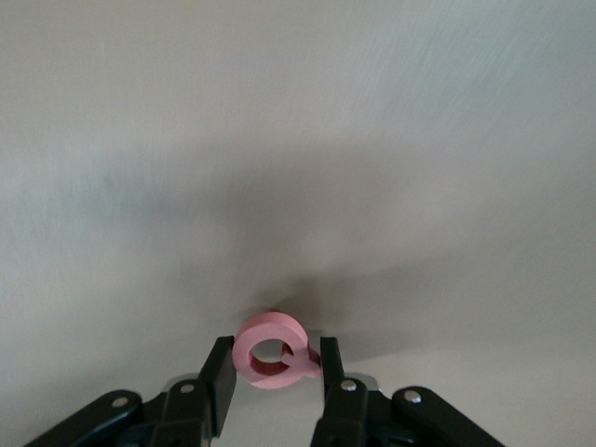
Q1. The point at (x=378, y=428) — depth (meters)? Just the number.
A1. 0.104

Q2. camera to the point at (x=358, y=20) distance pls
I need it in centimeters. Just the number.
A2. 13.6

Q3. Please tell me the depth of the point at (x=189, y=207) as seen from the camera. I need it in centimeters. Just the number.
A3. 15.8

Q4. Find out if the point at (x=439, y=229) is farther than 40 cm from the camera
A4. No

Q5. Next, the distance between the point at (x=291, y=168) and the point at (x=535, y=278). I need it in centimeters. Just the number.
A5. 11.5

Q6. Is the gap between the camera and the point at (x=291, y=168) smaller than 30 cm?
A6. Yes

